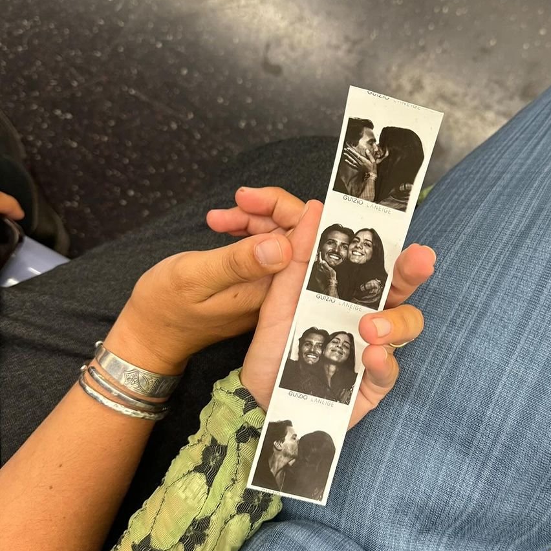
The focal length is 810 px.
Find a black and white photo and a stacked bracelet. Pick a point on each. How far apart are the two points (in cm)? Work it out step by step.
Black and white photo: pixel (342, 292), depth ≈ 40.3 cm
Stacked bracelet: pixel (127, 385), depth ≈ 42.9 cm
Offset across the image ≈ 12.3 cm
Depth offset = 42.9 - 40.3 = 2.6 cm
Straight-line distance = sqrt(offset across the image^2 + depth offset^2) = sqrt(12.3^2 + 2.6^2) = 12.6 cm
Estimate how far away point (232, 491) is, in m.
0.40
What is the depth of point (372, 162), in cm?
40.8
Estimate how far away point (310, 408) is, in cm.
40.5
